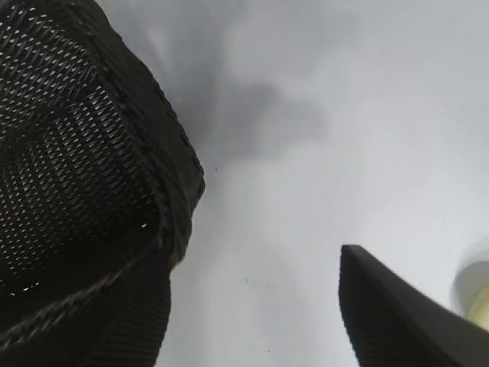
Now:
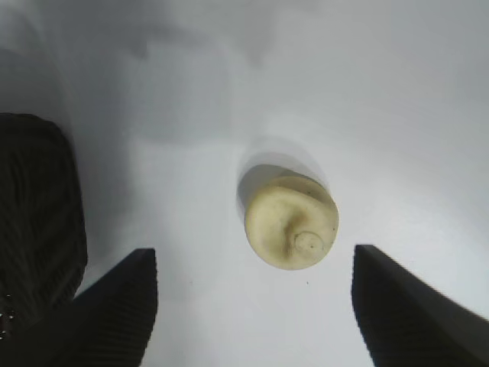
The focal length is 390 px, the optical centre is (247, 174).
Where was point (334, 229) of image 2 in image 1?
out of view
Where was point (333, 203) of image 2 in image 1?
out of view
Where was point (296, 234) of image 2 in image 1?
out of view
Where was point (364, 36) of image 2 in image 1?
out of view
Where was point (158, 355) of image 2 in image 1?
out of view
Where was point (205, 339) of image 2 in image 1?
out of view
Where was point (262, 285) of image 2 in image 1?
out of view
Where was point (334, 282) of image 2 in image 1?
out of view
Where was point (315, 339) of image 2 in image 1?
out of view
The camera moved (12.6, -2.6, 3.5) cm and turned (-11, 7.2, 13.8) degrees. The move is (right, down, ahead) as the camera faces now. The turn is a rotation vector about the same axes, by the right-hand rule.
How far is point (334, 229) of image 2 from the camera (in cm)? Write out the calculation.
Same point in image 1: out of view, so can't triangulate
Depth by eye ≈ 23.5 cm
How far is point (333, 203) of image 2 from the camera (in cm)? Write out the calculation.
Same point in image 1: out of view, so can't triangulate
Depth by eye ≈ 24.5 cm
